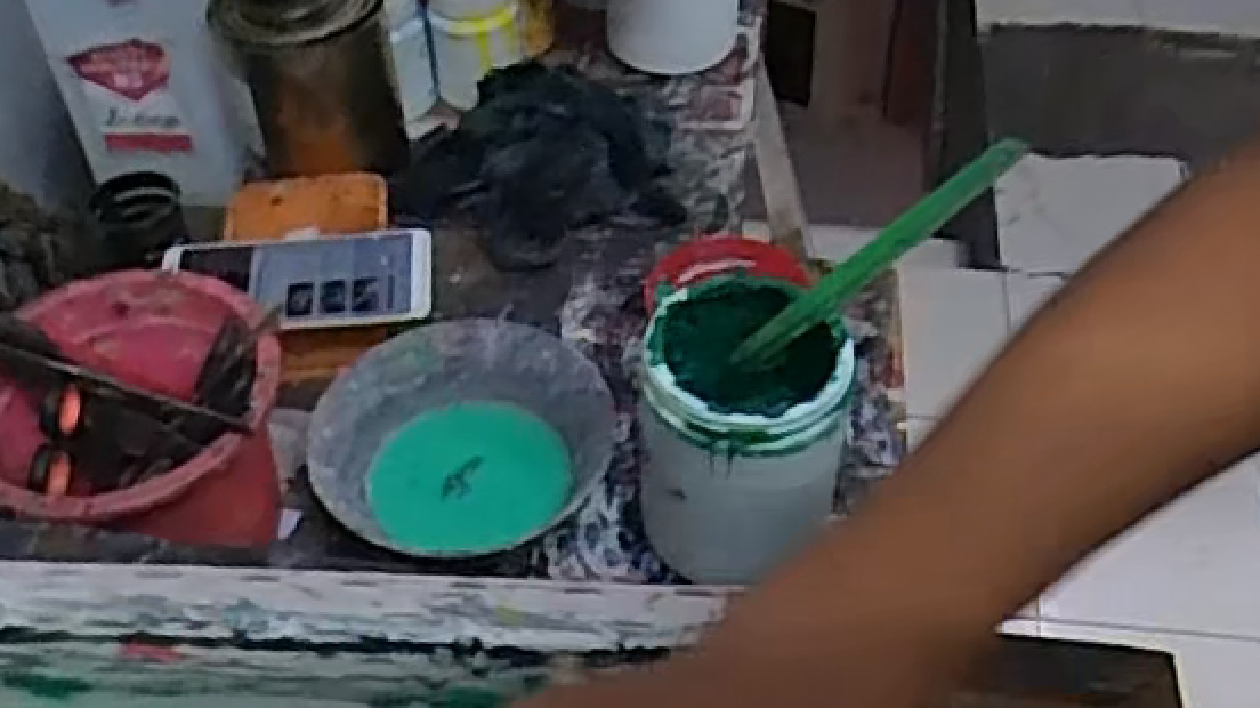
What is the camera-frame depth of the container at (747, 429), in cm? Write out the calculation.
Opposite edges: (747, 275), (747, 582)
True span parallel to the image plane ≈ 15.4 cm
Span in pixels = 582 - 275 = 307 px
Focal length ≈ 1320 px
Distance = focal length * true span / span in pixels = 1320 * 15.4 / 307 = 66.2 cm
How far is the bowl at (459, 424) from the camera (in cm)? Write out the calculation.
Opposite edges: (307, 434), (616, 434)
True span parallel to the image plane ≈ 16.8 cm
Span in pixels = 616 - 307 = 309 px
Distance = focal length * true span / span in pixels = 1320 * 16.8 / 309 = 71.8 cm
